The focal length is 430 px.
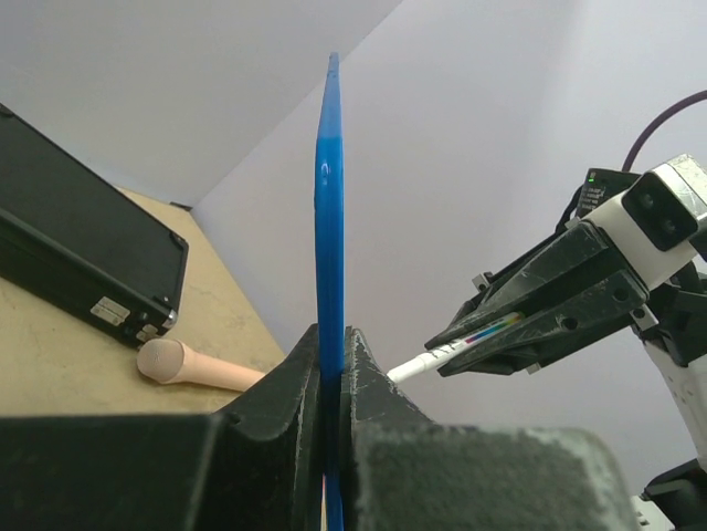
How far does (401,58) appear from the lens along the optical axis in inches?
33.81

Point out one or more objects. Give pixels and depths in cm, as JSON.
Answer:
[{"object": "peach-coloured rod", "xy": [199, 365], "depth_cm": 50.4}]

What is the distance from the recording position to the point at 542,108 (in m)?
0.763

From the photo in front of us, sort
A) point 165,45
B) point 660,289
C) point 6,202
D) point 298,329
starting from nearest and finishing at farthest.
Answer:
point 660,289 → point 6,202 → point 165,45 → point 298,329

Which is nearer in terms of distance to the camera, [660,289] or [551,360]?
[551,360]

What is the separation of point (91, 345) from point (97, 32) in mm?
411

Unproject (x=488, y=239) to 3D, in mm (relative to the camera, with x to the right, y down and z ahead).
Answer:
(226, -52, 761)

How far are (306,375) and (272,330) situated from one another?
2.575 feet

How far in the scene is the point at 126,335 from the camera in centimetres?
47.5

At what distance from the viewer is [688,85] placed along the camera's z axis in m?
0.698

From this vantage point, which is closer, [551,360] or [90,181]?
[551,360]

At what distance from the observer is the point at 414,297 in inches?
30.93

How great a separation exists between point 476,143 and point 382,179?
18.6 centimetres

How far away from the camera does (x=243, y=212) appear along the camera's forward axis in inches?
36.18

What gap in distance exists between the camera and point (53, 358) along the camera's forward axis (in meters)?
0.398

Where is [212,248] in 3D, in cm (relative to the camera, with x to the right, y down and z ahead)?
(-30.4, -4.2, 88.4)

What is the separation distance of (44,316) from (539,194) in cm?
72.5

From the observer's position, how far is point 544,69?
2.531 feet
